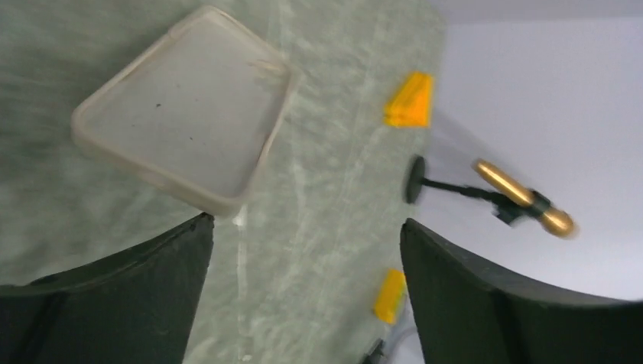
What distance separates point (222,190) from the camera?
Roughly 26.9 centimeters from the viewpoint.
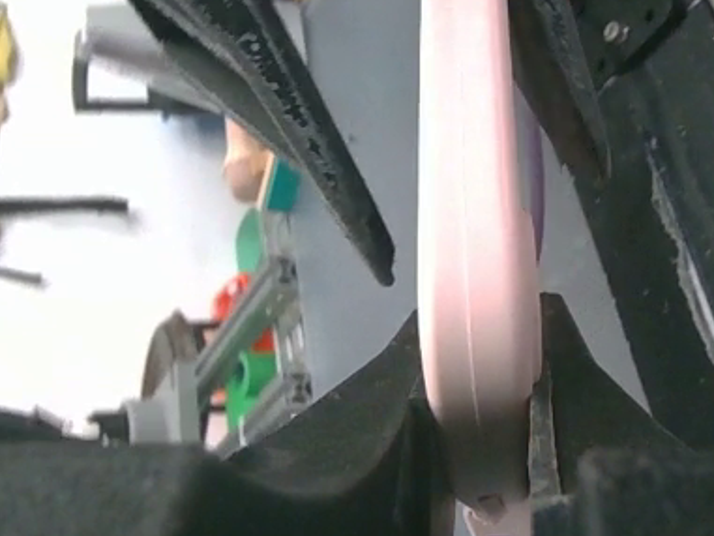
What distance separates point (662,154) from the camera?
Roughly 38.4 centimeters from the viewpoint.
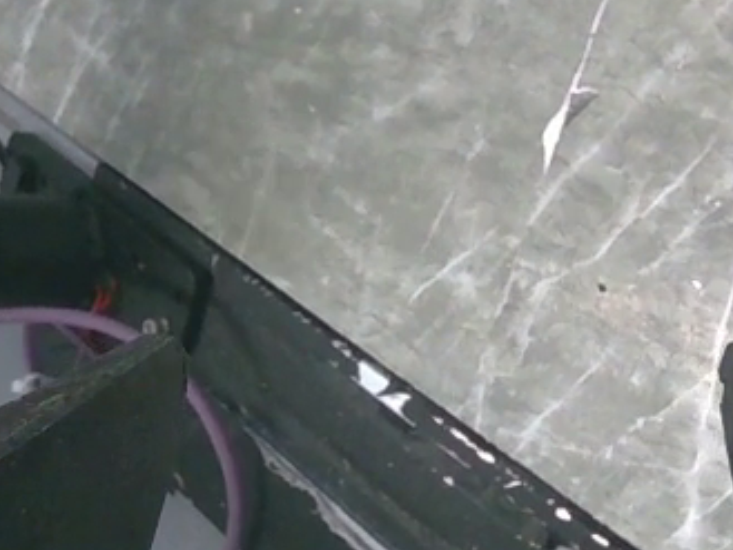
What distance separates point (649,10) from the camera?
Roughly 30.2 centimeters from the viewpoint.
